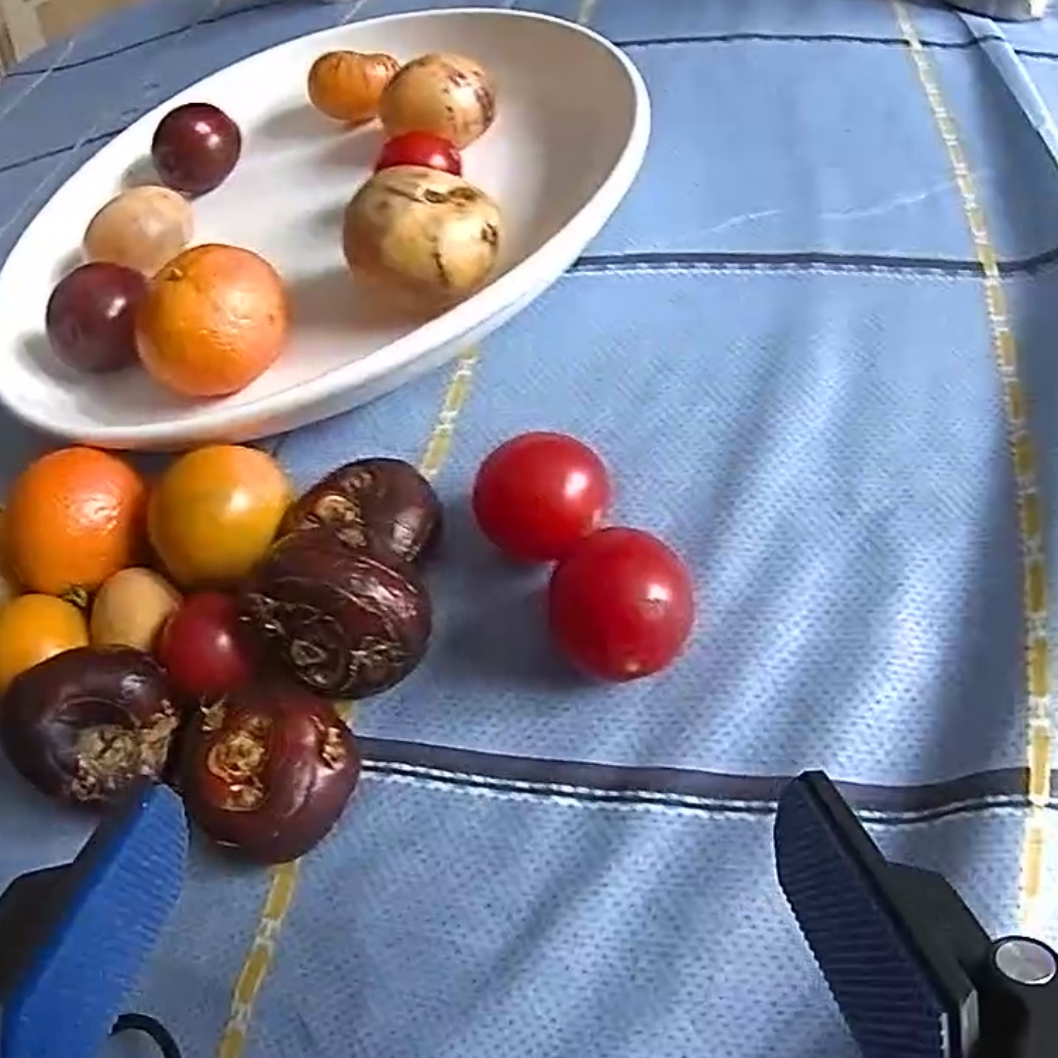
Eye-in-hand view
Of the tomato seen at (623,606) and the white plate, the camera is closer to the tomato.
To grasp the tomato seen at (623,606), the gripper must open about three centimetres.
